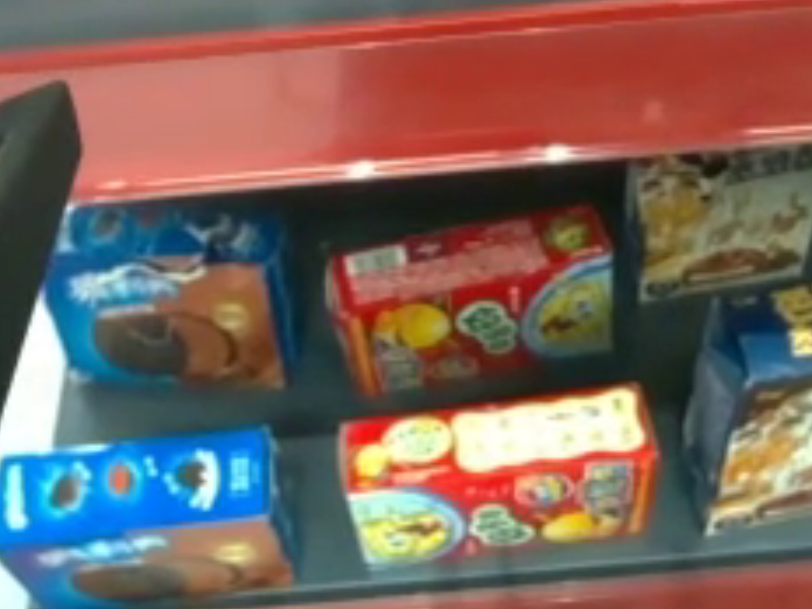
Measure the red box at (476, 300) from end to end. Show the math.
True size ≈ 14.2 cm
Opposite edges: (336, 329), (611, 274)
Size in pixels = √((611 − 336)² + (329 − 274)²) = 280 px
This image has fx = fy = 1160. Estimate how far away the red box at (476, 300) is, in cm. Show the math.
Distance from the camera = focal length × true size / size in pixels = 1160 × 14.2 / 280 = 58.8 cm
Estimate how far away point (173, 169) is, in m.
0.279
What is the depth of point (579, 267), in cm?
57.8
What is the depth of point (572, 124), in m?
0.281
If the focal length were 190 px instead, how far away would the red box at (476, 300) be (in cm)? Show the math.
Distance from the camera = focal length × true size / size in pixels = 190 × 14.2 / 280 = 9.6 cm
